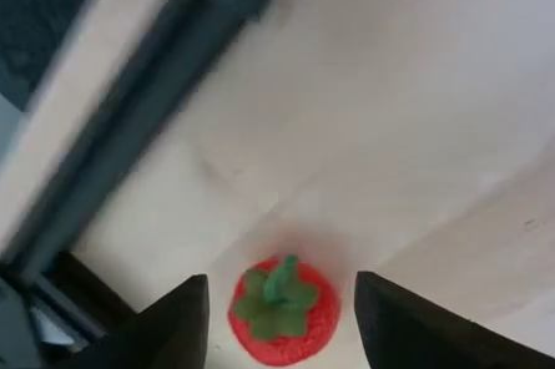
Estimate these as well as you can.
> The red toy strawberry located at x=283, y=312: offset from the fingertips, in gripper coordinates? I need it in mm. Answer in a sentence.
Shift 4 mm to the right, 22 mm down and 24 mm forward.
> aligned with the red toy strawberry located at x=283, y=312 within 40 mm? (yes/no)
Yes
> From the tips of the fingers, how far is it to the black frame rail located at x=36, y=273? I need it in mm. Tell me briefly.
Close to 119 mm.
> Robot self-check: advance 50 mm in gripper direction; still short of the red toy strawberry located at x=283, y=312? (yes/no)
No
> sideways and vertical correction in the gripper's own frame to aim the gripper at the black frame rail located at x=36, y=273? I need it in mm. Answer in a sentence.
The alignment correction needed for the black frame rail located at x=36, y=273 in the gripper's own frame is 100 mm to the left and 26 mm down.
